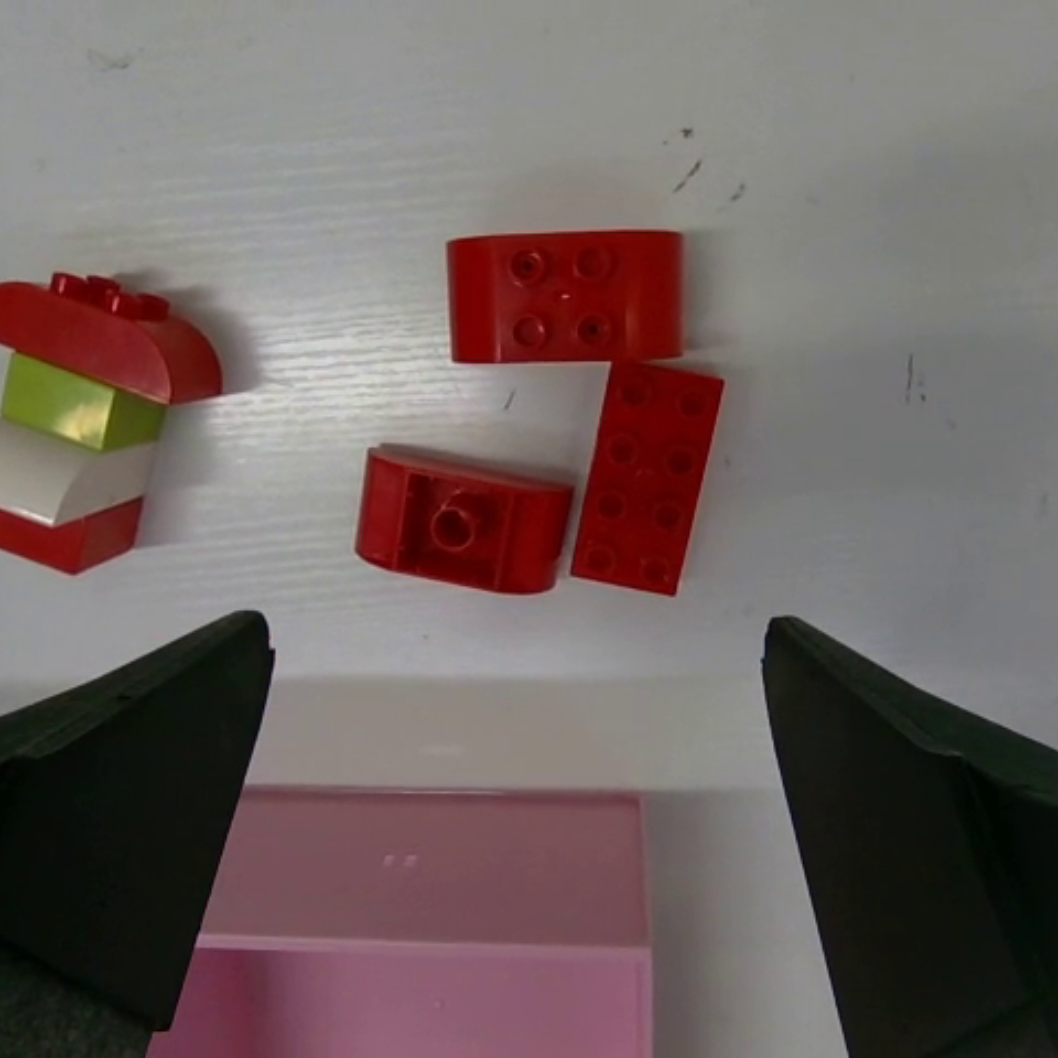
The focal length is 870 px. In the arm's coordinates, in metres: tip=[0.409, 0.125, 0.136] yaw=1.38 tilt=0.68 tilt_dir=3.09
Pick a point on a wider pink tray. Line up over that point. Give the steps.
Wider pink tray: at (382, 924)
Spot straight below the gripper: (569, 516)
Gap right in the image ≈ -0.043 m
Gap up in the image ≈ -0.100 m
Image right, in the arm's axes = (cos(yaw), sin(yaw)) = (cos(1.38), sin(1.38)) = (0.190, 0.982)
Image up, in the arm's axes = (-sin(yaw), cos(yaw)) = (-0.982, 0.190)
Move = gap right · image right + gap up · image up = -0.043 · (0.190, 0.982) + (-0.100) · (-0.982, 0.190) = (0.090, -0.061) m
New position = tip + move = (0.409, 0.125) + (0.090, -0.061) = (0.499, 0.064) m
Distance to move = √(0.090² + (-0.061)²) = 0.109 m
Lined up before moving (within 0.02 m)? 0.109 ≥ 0.02, so no
